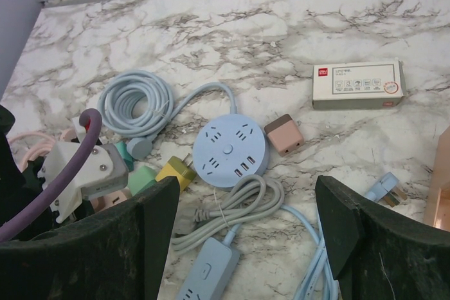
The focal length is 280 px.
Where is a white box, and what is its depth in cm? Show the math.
Location: (353, 85)
Edge pixels: (313, 88), (404, 83)
Apparent size = sqrt((404 - 313)**2 + (88 - 83)**2) = 91 px
True size ~ 11.5 cm
Distance = focal length * true size / apparent size = 280 * 11.5 / 91 = 35.4 cm
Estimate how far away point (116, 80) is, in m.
0.44
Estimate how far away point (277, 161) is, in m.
0.40
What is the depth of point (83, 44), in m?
0.59
